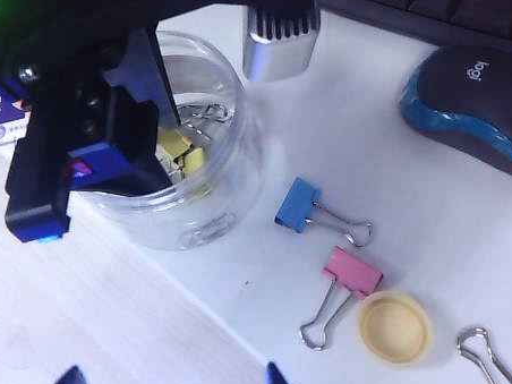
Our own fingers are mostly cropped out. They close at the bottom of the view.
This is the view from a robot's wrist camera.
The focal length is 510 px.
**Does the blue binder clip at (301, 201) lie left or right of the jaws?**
right

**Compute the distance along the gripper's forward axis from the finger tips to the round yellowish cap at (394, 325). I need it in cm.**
10.5

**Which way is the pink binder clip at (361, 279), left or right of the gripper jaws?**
right

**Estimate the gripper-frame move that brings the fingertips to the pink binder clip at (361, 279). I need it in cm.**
right: 7.1; down: 9.2; forward: 12.2

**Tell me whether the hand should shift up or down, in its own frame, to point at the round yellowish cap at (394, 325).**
down

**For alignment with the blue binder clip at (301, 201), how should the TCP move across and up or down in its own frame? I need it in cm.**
right: 4.5; down: 7.4

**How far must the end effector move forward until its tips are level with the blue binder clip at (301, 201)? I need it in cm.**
16.2

